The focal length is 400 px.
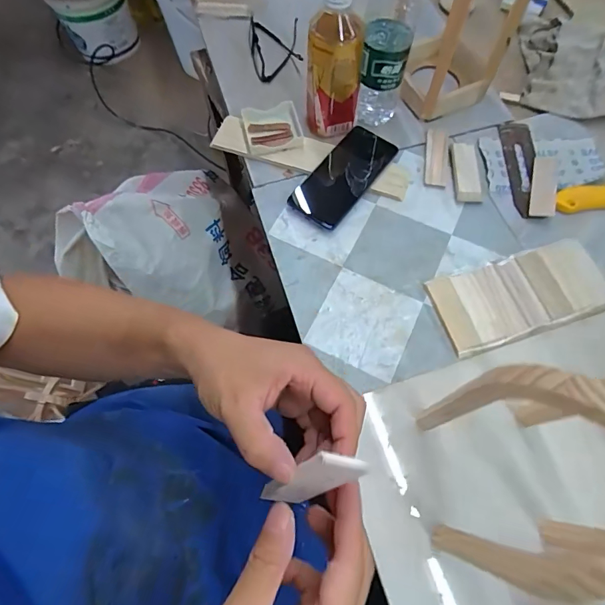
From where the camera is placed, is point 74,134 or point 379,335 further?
point 74,134

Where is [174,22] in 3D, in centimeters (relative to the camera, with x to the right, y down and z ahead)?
(-44.9, -99.0, 139.9)

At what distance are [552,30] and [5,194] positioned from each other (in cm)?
163.9

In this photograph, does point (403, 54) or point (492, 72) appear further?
point (492, 72)

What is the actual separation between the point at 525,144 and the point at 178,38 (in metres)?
1.387

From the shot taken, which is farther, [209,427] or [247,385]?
[209,427]

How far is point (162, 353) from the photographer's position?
0.321 m

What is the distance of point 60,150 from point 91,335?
1.455 meters

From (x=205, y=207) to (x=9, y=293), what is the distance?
500mm

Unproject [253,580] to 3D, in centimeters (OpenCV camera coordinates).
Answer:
(-2.7, 15.4, 23.4)

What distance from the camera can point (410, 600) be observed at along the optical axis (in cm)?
36.5

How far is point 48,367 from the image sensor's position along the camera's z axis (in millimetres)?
386

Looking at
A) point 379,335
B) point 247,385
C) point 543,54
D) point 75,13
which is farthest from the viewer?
point 75,13

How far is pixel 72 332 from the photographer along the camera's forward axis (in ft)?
1.142

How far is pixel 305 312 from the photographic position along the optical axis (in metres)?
0.478

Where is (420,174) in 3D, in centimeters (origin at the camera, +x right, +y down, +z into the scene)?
(16.3, -17.6, 54.1)

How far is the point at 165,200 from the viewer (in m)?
0.770

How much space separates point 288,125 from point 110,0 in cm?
145.2

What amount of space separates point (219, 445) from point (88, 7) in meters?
1.746

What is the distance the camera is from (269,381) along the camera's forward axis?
28.2cm

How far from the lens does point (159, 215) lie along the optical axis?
768 millimetres

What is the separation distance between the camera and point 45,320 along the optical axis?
0.354 meters

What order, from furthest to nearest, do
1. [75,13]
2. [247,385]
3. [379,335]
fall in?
[75,13]
[379,335]
[247,385]
